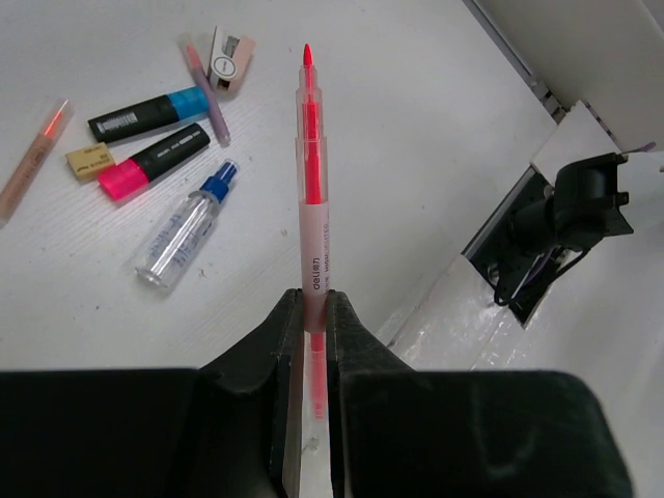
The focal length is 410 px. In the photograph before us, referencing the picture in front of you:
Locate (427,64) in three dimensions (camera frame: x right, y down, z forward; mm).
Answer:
(125, -256, 543)

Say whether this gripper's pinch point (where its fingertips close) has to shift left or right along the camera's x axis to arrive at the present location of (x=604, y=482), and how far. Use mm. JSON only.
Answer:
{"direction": "right", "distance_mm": 25}

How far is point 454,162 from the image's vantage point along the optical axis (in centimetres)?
52.3

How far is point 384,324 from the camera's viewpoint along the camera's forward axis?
432 millimetres

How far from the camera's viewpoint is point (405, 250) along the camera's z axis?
46.3 cm

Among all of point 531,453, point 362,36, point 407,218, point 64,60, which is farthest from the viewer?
point 362,36

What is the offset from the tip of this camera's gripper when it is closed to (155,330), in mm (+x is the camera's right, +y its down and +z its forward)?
(-147, 48, 194)

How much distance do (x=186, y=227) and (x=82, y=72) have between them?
17.6 centimetres

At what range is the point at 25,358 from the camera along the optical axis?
304 millimetres

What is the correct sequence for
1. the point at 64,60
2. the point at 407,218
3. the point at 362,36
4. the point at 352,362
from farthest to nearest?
the point at 362,36
the point at 407,218
the point at 64,60
the point at 352,362

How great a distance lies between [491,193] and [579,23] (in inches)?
11.86

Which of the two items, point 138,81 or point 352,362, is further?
point 138,81

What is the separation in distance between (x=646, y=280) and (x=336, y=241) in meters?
0.528

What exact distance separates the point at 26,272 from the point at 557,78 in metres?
0.757

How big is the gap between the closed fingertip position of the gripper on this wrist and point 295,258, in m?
0.261

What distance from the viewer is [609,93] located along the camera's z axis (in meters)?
0.624

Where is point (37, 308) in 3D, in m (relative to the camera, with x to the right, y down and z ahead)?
(-0.232, 0.042, 0.314)

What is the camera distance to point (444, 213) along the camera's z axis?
0.497m

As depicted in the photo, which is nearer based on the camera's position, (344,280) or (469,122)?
(344,280)

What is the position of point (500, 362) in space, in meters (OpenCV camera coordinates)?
(0.197, 0.128, 0.480)

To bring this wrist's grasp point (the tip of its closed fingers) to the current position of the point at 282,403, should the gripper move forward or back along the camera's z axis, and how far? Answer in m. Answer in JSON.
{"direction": "back", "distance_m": 0.081}

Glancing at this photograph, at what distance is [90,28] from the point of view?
1.231 ft

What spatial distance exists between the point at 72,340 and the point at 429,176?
40.7 cm

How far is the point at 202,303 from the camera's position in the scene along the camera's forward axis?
1.192 ft

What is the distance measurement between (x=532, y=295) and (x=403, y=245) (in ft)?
0.657

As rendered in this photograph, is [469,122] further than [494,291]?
Yes

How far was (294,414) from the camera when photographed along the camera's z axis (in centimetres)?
8.7
